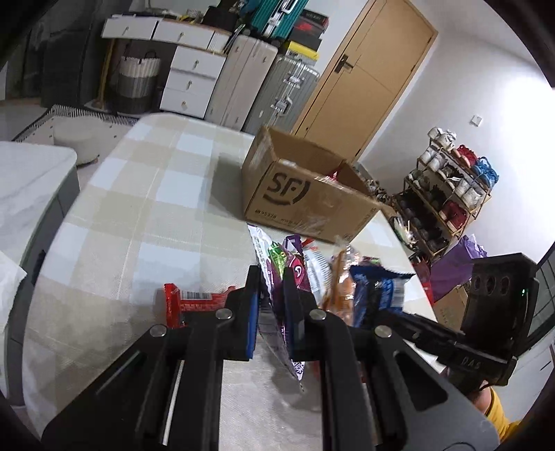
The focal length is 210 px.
So how far is the open brown cardboard box at pixel (305, 194) from the table at pixel (145, 208)? 237 mm.
So how far is the surface at (241, 201) from the surface at (97, 266)? 258 mm.
So how far is the surface at (111, 98) from the surface at (197, 193)? 1840 mm.
So how far is the surface at (236, 192) from the surface at (270, 397)? 331 mm.
Which is the closer of the two, the surface at (270, 397) or the table at pixel (145, 208)? The surface at (270, 397).
Along the viewing direction, how far away is the open brown cardboard box at pixel (305, 194)? 316 mm.
distance camera the surface at (397, 144) 2222 mm.
Out of the surface at (97, 266) and the surface at (236, 192), which is closer in? The surface at (97, 266).
